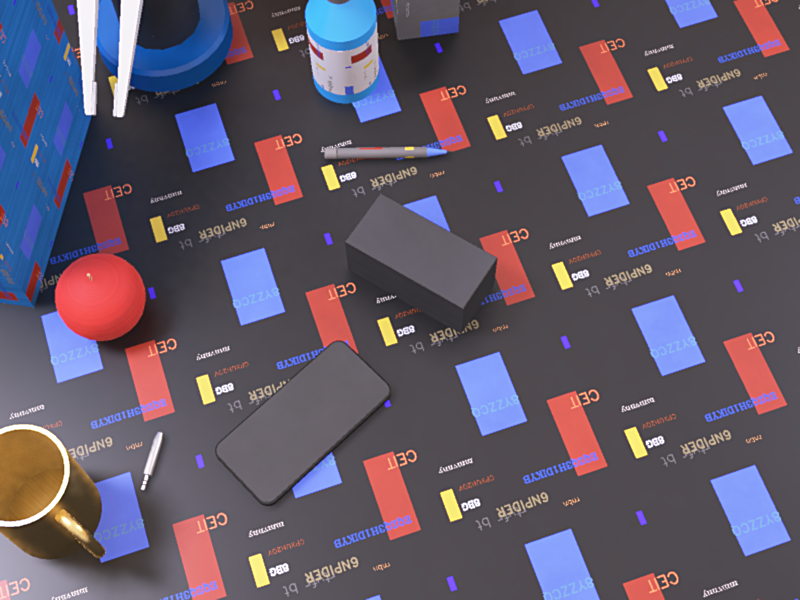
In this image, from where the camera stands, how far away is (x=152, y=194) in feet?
3.97

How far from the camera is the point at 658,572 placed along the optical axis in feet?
3.45

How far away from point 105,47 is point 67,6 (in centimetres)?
10.2

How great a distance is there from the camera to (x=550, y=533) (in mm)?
1067

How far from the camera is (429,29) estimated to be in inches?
50.12

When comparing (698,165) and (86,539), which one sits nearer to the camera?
(86,539)

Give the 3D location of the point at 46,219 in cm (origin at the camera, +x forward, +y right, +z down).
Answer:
(116.2, -32.9, -7.5)

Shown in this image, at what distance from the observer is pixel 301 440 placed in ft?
3.59

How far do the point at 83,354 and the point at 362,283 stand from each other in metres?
0.26

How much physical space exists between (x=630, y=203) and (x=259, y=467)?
43.3cm

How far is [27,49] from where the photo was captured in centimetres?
106.6

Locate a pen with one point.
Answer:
[382,152]

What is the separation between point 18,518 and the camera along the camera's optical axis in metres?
1.07

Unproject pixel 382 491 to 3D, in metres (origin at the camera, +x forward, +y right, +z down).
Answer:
(1.084, -0.015, 0.166)

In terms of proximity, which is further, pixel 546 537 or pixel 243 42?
pixel 243 42

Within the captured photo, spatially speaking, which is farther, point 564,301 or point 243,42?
point 243,42

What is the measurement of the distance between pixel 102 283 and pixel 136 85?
0.843 ft

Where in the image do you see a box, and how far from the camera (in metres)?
(421, 263), 1.111 metres

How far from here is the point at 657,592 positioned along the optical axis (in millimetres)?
1045
